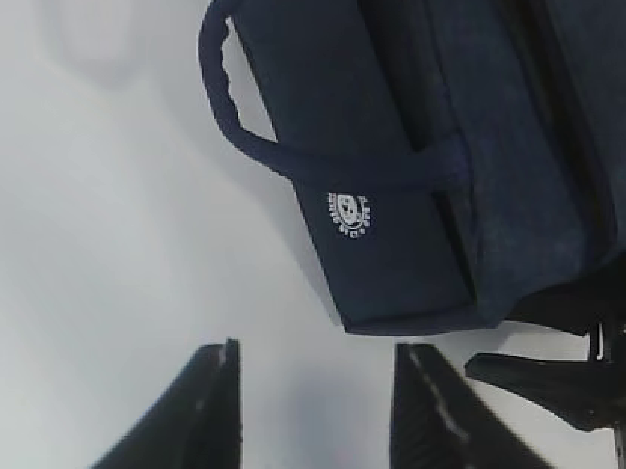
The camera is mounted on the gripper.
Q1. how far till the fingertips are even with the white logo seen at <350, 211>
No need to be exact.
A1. ~222 mm

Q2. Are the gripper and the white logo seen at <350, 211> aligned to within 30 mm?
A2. No

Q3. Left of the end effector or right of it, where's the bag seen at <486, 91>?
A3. Right

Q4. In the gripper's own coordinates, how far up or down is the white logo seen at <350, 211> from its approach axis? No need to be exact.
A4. Down 52 mm

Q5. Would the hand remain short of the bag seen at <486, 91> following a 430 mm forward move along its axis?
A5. No

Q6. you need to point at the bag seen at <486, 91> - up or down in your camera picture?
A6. Up

